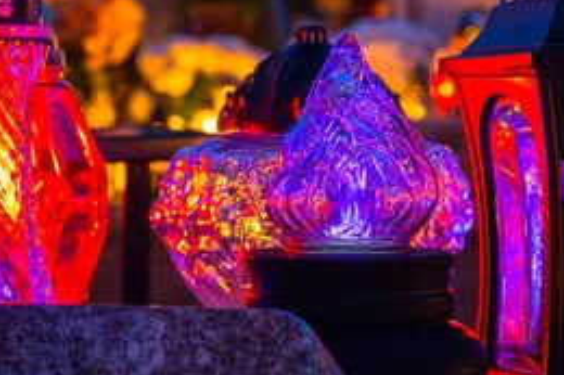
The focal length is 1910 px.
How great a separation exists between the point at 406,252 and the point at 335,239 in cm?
10

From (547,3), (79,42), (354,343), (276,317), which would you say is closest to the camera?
(276,317)

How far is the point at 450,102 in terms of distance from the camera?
17.6ft

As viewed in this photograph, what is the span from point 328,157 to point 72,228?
70 cm

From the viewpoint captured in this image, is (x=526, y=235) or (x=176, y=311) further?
(x=526, y=235)

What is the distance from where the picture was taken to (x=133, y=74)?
1276 cm

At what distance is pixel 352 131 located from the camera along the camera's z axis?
250cm

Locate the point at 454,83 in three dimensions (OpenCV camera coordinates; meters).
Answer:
(0.27, -0.16, 2.94)

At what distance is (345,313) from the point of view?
7.75ft

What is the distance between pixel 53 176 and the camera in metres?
3.02

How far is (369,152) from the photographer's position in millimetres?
2486

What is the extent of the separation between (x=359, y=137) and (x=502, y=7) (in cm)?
49

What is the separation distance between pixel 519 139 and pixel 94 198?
70 centimetres

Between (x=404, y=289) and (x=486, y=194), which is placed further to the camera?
(x=486, y=194)

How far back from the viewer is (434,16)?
18122mm

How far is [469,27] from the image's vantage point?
12162mm

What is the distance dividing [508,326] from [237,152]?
51 centimetres

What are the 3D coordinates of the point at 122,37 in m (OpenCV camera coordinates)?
(-1.00, -0.94, 12.12)

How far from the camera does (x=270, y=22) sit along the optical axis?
14943mm

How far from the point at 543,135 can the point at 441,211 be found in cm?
22

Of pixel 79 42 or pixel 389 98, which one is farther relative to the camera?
pixel 79 42

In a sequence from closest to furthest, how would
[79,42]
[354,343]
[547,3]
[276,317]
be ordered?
[276,317] < [354,343] < [547,3] < [79,42]

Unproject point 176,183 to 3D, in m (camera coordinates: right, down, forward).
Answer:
(-0.17, -0.01, 3.06)
